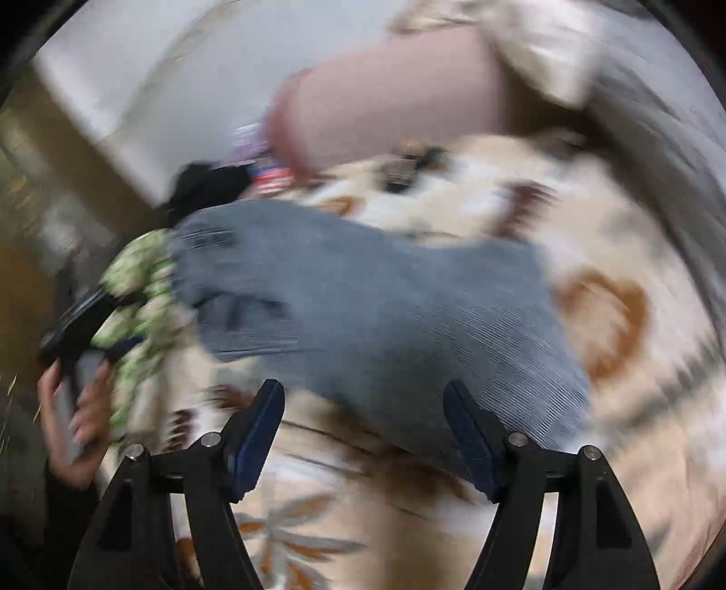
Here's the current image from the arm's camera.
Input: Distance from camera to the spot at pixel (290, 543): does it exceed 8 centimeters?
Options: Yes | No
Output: Yes
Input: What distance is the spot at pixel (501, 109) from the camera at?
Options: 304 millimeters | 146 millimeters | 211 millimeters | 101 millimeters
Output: 304 millimeters
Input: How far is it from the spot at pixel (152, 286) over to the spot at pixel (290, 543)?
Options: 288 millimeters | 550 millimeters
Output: 550 millimeters
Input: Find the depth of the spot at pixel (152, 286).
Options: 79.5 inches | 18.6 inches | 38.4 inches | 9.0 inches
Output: 18.6 inches
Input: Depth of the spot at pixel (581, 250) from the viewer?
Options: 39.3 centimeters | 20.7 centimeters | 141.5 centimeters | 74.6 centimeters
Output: 20.7 centimeters
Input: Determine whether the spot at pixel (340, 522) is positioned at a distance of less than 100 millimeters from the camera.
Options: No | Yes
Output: No
